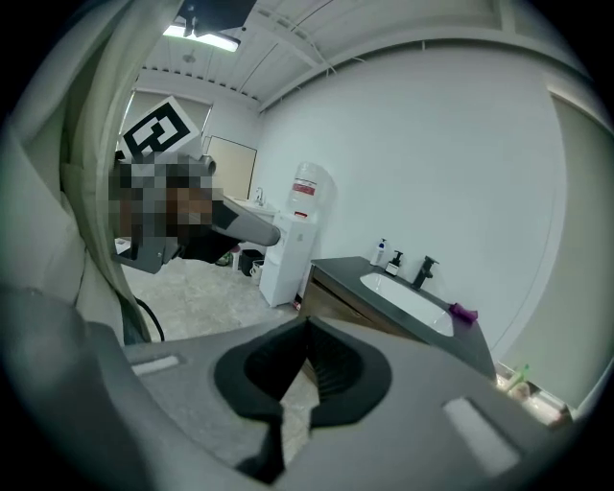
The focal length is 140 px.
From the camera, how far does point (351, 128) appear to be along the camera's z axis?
0.96 meters

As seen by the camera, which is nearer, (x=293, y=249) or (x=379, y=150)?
(x=379, y=150)

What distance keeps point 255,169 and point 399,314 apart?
2764mm

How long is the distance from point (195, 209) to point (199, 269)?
68.95 inches

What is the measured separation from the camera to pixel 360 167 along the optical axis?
0.93 meters

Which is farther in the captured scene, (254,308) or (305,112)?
(305,112)

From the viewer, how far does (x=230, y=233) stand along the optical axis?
131 millimetres

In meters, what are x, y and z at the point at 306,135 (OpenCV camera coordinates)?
(-0.020, -1.195, 1.347)

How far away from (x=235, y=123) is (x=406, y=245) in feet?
10.47

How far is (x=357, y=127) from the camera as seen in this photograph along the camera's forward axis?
0.92 m

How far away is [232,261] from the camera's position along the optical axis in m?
1.72

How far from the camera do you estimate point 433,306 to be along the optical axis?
0.53 meters

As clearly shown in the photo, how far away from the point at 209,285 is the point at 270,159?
6.061 ft

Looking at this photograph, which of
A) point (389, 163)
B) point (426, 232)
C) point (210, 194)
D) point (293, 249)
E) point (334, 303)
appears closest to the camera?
point (210, 194)

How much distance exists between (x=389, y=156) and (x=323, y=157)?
59.4cm

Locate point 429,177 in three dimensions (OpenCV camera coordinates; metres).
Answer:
(0.671, -0.376, 0.618)

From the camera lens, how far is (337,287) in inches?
20.78

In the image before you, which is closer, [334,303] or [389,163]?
[334,303]

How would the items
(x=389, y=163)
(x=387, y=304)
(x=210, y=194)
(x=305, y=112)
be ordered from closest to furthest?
(x=210, y=194), (x=387, y=304), (x=389, y=163), (x=305, y=112)

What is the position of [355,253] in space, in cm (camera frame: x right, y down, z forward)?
(32.5, 5.6, 96.6)

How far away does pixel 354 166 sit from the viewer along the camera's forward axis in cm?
96.1

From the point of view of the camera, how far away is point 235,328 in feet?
3.08

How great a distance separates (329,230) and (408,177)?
663mm
